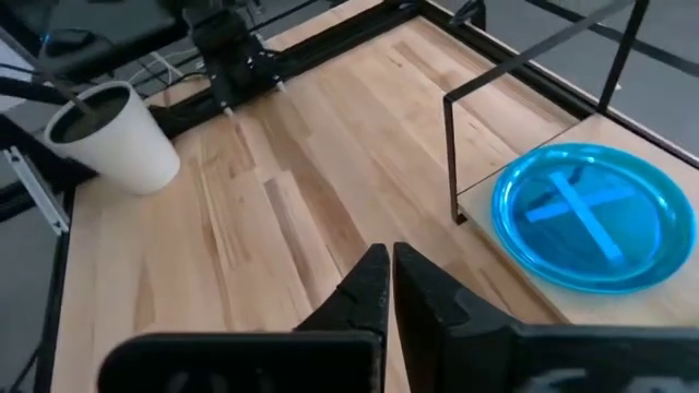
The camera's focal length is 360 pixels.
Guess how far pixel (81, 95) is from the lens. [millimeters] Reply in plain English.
Pixel (81, 95) has a depth from the camera of 532 mm.
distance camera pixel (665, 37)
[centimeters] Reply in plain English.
Looking through the camera, pixel (665, 37) is about 183.7 cm away.
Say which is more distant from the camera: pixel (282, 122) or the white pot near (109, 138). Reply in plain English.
When pixel (282, 122) and the white pot near (109, 138) are compared by camera distance, the farther is pixel (282, 122).
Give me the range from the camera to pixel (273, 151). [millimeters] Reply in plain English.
Pixel (273, 151) appears at a camera distance of 566 mm.
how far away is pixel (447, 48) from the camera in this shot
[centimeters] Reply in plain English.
Looking through the camera, pixel (447, 48) is about 61.7 cm away.
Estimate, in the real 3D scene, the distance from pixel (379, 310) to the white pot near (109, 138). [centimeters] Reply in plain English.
Measured point to point, pixel (379, 310) and the white pot near (109, 138) are 53.7 cm apart.
